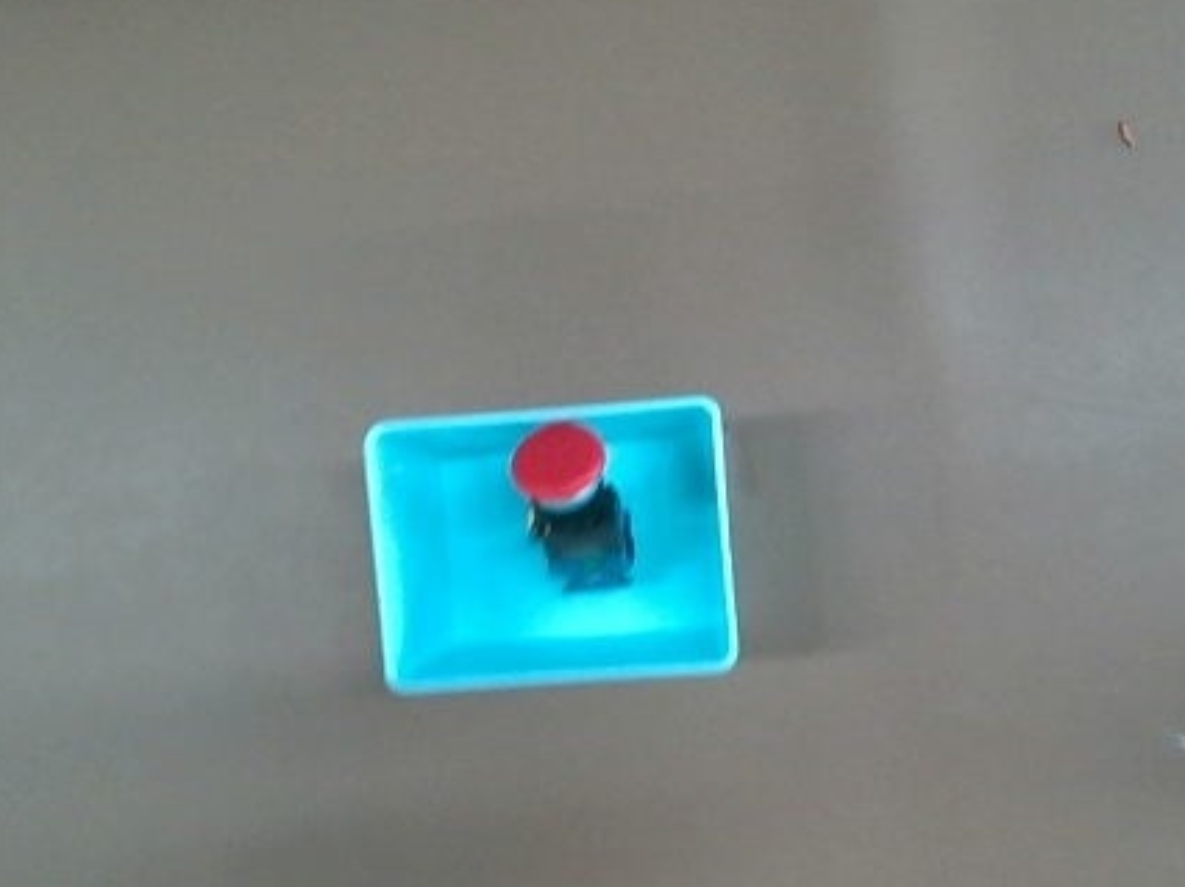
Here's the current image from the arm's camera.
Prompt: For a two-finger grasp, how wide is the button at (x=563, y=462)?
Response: 3.6 cm

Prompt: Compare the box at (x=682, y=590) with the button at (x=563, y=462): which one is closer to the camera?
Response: The button

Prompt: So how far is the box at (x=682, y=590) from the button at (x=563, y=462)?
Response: 10.3 cm

